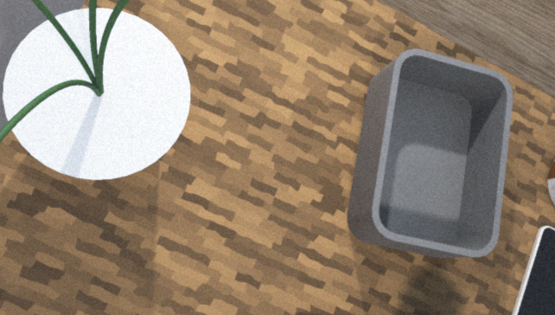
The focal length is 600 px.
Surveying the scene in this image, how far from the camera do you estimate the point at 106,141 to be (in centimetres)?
47.4

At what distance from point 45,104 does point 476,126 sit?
0.44 metres

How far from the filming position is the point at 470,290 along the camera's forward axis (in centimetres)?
64.8

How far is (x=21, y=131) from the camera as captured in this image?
46.3 cm

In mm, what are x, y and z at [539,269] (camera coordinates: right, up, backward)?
(292, -125, -660)

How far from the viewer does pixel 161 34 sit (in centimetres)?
49.7

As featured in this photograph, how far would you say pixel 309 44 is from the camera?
657 mm

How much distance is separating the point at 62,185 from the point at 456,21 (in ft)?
4.53

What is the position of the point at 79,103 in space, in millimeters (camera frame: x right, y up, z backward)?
(-153, 42, -475)

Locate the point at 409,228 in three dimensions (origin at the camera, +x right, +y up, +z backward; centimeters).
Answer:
(14.2, -7.6, -64.2)

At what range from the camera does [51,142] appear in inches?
18.34

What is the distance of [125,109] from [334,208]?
9.92 inches

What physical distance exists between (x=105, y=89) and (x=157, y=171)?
0.14 metres

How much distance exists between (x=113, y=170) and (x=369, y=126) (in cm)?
27.3

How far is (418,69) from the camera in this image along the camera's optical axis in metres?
0.63

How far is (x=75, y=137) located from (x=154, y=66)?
0.271ft

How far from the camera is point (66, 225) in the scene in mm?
577

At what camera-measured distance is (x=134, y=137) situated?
1.571 feet
